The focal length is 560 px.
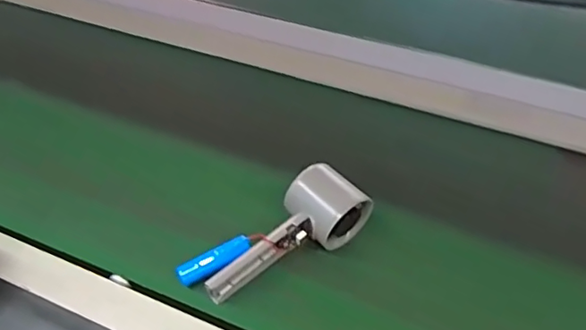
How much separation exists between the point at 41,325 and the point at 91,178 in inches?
52.30

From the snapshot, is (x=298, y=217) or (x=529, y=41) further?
(x=529, y=41)

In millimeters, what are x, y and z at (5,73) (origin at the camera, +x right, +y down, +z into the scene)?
(-742, -238, 1382)

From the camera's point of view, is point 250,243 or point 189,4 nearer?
point 250,243

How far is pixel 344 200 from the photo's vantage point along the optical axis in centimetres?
48.4

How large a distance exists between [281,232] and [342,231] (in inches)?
2.25

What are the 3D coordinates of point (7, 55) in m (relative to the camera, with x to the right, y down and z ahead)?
(-0.716, -0.276, 1.345)

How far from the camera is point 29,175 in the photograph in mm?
1558

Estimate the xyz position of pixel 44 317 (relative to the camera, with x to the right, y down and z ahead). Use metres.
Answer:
(-0.211, 0.130, 0.450)

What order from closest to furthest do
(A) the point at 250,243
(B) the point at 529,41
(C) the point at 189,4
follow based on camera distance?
(A) the point at 250,243
(B) the point at 529,41
(C) the point at 189,4

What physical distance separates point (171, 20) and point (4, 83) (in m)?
0.511

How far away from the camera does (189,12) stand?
1659 millimetres

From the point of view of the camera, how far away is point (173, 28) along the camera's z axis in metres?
1.648

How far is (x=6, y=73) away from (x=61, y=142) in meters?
0.284

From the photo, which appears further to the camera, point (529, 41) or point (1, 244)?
point (529, 41)

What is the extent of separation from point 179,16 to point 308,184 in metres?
1.285

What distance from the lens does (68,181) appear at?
1669 millimetres

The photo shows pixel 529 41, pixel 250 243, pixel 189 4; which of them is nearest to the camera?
pixel 250 243

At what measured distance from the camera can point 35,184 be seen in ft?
5.189

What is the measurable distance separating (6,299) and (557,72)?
1107 millimetres

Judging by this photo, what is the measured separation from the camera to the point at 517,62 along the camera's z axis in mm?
1251

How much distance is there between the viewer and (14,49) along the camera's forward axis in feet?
4.386

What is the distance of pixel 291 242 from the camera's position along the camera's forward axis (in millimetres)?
492
